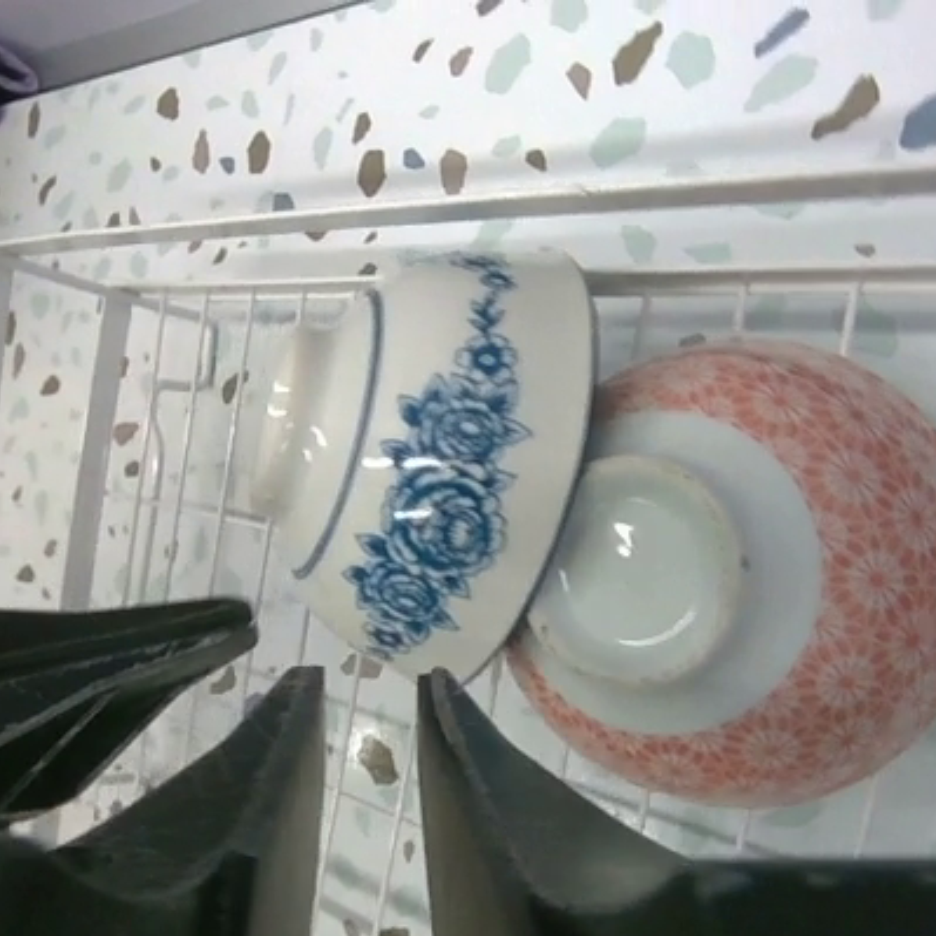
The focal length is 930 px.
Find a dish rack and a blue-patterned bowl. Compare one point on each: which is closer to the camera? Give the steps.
Dish rack: pixel (165, 369), depth ≈ 45.0 cm
Blue-patterned bowl: pixel (421, 444), depth ≈ 19.4 cm
Depths: 19.4 < 45.0
Answer: blue-patterned bowl
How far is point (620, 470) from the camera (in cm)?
19.0
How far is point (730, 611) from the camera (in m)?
0.17
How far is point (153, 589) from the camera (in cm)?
45.4
